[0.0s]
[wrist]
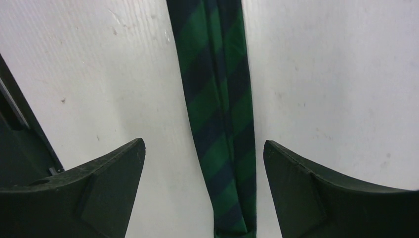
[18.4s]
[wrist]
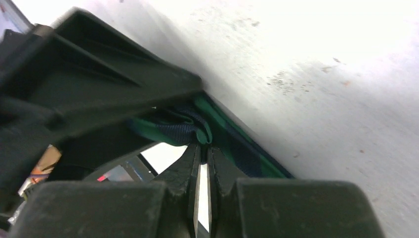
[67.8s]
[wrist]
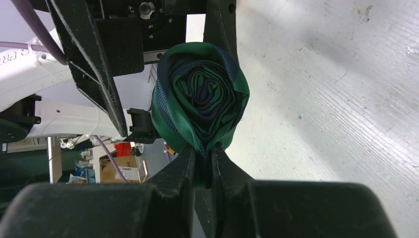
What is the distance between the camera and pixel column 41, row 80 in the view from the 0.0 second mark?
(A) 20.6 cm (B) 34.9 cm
(A) 20.6 cm
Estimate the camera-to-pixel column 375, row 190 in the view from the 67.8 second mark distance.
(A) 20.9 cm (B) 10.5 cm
(A) 20.9 cm
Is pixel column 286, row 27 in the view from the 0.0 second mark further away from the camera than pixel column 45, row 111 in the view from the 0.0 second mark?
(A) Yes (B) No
(B) No
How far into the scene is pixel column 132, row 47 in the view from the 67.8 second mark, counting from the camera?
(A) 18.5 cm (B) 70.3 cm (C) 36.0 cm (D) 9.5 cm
(A) 18.5 cm
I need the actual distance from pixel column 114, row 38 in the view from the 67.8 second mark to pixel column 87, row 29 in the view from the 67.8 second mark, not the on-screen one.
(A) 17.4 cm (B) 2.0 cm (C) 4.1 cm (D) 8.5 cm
(C) 4.1 cm
